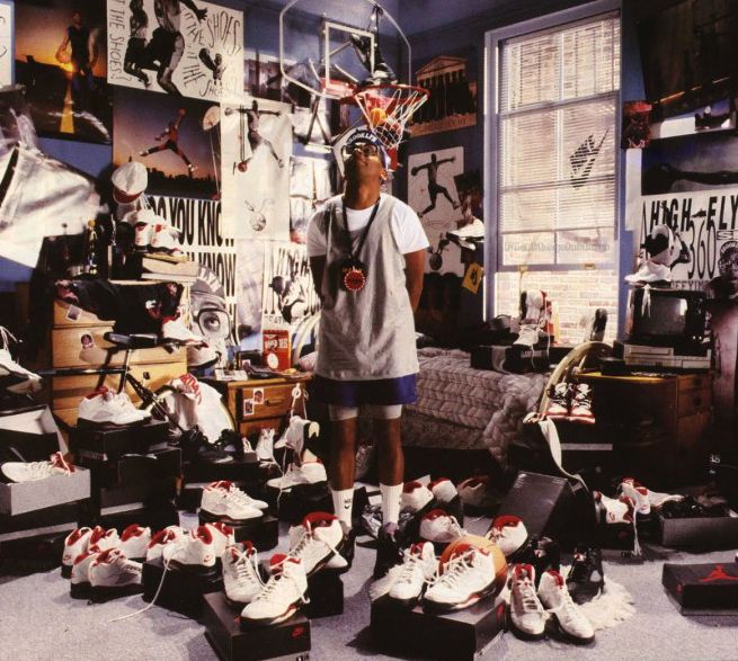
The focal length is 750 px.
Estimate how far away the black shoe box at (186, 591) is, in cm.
263.1
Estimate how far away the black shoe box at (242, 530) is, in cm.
321.1
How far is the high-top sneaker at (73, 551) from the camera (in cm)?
294.3
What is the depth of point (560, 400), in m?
3.678
